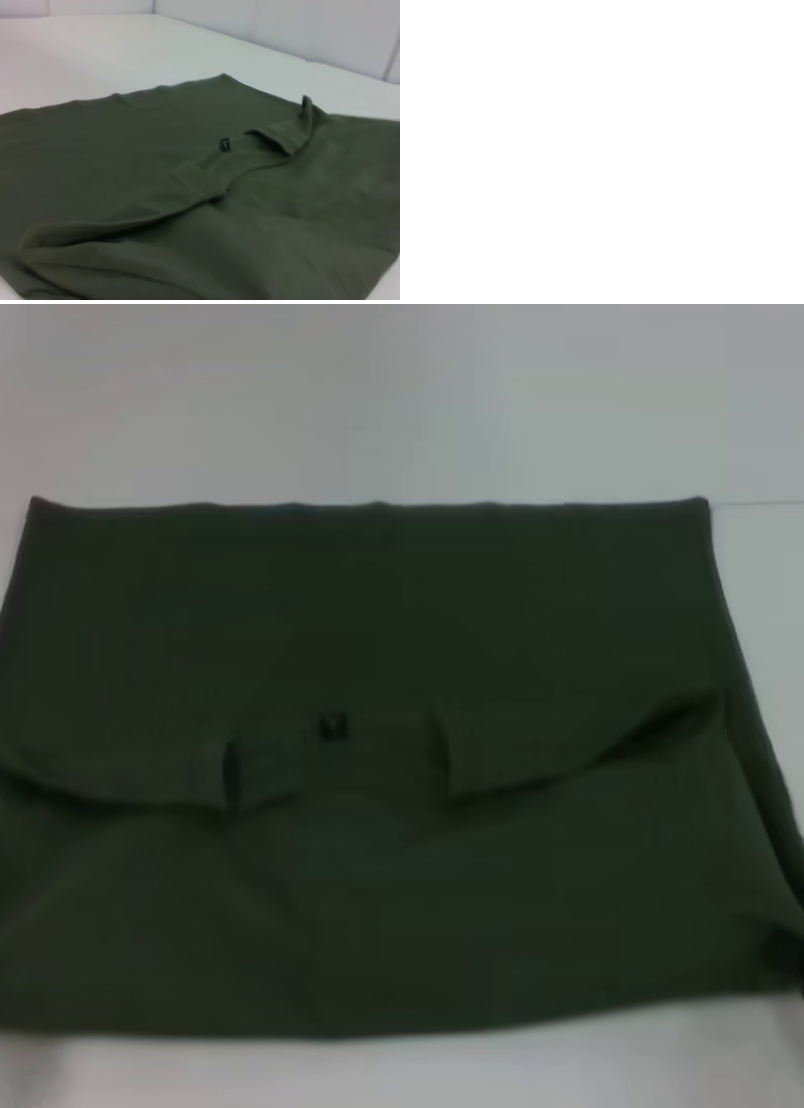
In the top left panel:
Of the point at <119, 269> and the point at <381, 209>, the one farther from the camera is the point at <381, 209>.
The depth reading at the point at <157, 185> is 36 centimeters.
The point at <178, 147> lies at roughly 44 centimeters from the camera.
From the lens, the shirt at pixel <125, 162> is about 39 centimeters away.
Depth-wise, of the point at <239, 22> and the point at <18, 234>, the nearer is the point at <18, 234>.
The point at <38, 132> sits 43 centimeters from the camera.
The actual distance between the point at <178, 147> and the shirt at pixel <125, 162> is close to 7 centimeters.
